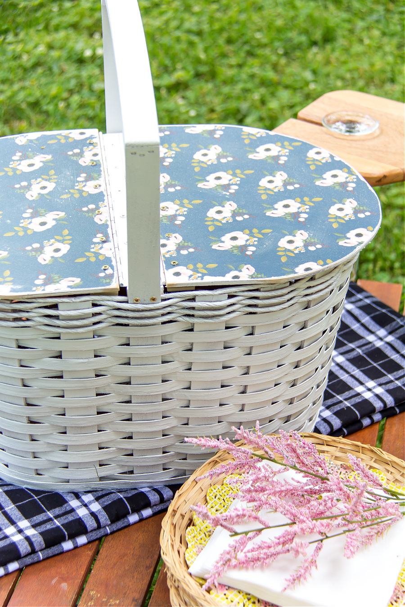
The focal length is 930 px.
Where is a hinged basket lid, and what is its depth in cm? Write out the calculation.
Position in the image: (256, 206)
Edge pixels: (161, 199), (380, 215)
Apparent size = sqrt((380 - 161)^2 + (215 - 199)^2) = 220 px
Physical size: about 19.9 cm
Depth = focal length * physical size / apparent size = 930 * 19.9 / 220 = 84.1 cm
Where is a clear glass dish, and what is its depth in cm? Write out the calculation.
Position in the image: (349, 123)
Edge pixels: (321, 121), (379, 125)
Apparent size = sqrt((379 - 321)^2 + (125 - 121)^2) = 58 px
Physical size: about 7.3 cm
Depth = focal length * physical size / apparent size = 930 * 7.3 / 58 = 117.1 cm
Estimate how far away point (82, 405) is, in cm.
79.4
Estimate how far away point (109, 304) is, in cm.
73.4
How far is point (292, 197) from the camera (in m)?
0.85
